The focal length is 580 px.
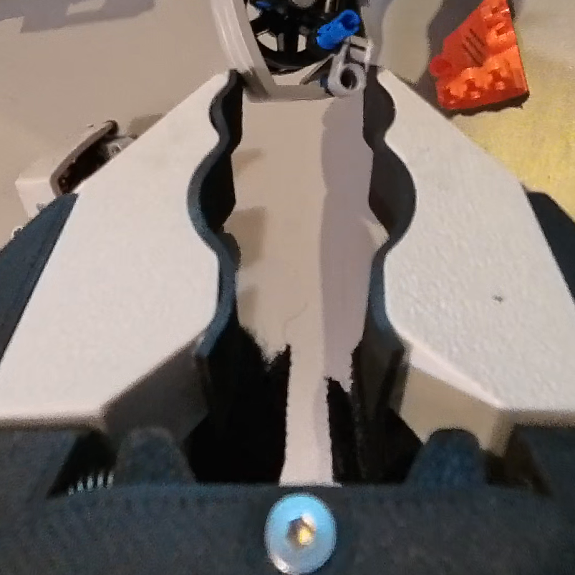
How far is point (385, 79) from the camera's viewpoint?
0.116 metres

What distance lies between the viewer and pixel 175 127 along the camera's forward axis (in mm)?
105

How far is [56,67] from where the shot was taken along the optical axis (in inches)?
10.50

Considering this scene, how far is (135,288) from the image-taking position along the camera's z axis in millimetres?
80

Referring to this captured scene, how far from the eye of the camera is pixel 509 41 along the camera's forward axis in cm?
16.1
